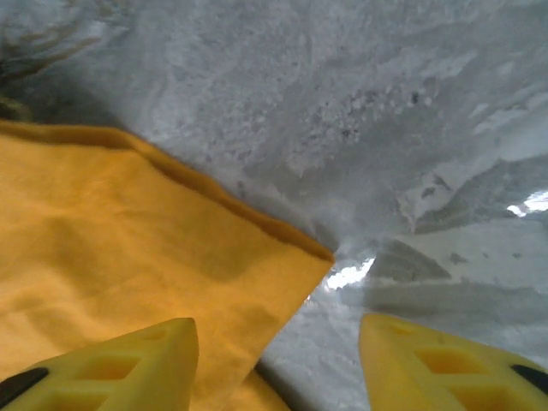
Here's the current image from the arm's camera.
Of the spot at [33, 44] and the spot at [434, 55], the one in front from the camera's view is the spot at [434, 55].
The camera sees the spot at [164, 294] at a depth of 11.3 cm.
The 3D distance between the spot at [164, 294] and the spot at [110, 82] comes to 6.9 cm.
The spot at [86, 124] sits 10.5 cm from the camera.
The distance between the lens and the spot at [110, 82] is 9.6 cm.
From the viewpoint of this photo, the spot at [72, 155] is 9.5 cm away.
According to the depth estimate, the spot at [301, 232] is 9.6 cm from the camera.
